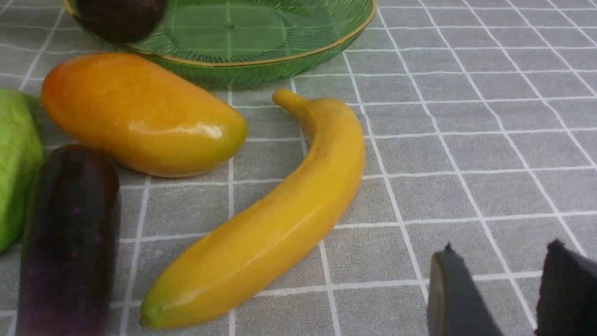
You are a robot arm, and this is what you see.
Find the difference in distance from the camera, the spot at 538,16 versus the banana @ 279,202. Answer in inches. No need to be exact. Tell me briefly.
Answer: About 10 in further away.
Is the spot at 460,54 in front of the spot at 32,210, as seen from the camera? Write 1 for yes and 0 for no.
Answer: 0
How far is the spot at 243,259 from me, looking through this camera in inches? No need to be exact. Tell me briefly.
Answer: Approximately 8 in.
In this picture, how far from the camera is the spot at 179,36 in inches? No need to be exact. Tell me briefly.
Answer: It's 17 in away.
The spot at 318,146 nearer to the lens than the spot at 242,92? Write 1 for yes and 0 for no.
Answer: 1
